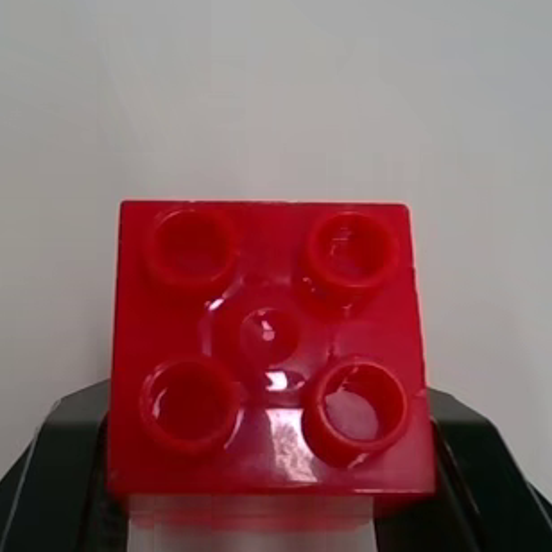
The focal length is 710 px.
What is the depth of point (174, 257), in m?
0.075
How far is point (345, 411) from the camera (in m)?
0.070
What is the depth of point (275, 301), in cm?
7.3
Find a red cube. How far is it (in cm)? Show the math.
Position in the image: (266, 353)
Opposite edges: (113, 348), (421, 351)
Size in the image = sqrt((421 - 113)^2 + (351 - 348)^2) = 308 px
Actual size ≈ 3.2 cm
Distance from the camera = focal length * actual size / size in the image = 710 * 3.2 / 308 = 7.4 cm
